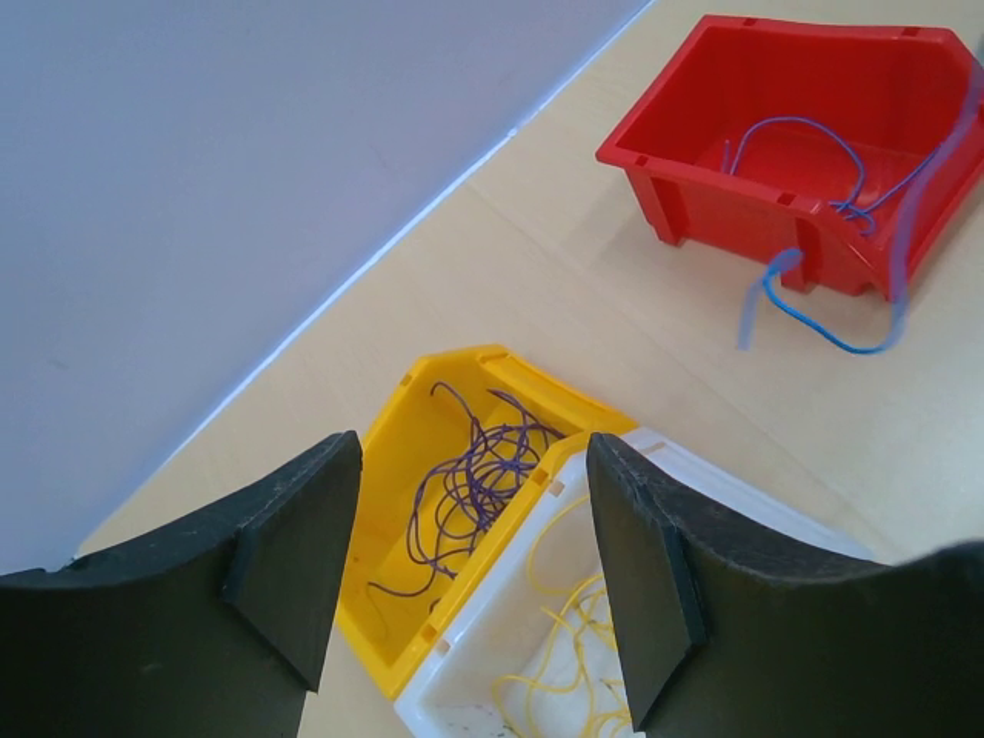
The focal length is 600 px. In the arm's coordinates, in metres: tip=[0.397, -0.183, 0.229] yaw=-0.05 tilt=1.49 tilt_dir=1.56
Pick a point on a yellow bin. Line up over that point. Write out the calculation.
Yellow bin: pixel (418, 431)
Going straight down, the gripper lands at: (678, 611)
Error right in the image ~ -0.126 m
Error up in the image ~ 0.108 m
Image right, in the arm's axes = (cos(yaw), sin(yaw)) = (cos(-0.05), sin(-0.05)) = (0.999, -0.050)
Image up, in the arm's axes = (-sin(yaw), cos(yaw)) = (0.050, 0.999)
Move = error right * image right + error up * image up = -0.126 * (0.999, -0.050) + 0.108 * (0.050, 0.999) = (-0.120, 0.114) m
New position = tip + move = (0.397, -0.183) + (-0.120, 0.114) = (0.277, -0.069) m
Distance to move = sqrt((-0.120)**2 + 0.114**2) = 0.166 m
Lined up already (within 0.02 m)? 0.166 >= 0.02, so no
